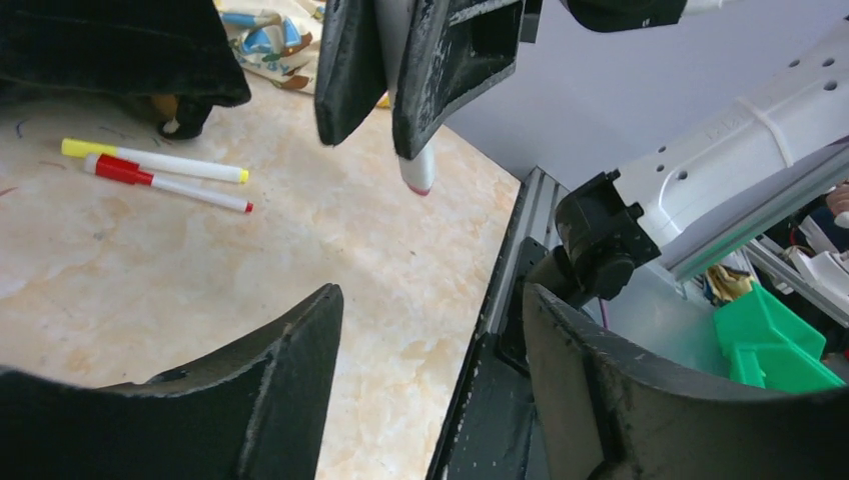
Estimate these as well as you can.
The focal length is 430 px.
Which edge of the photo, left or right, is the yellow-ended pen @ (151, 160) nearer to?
left
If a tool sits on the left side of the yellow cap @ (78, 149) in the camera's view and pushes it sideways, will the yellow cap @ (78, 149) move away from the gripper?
no
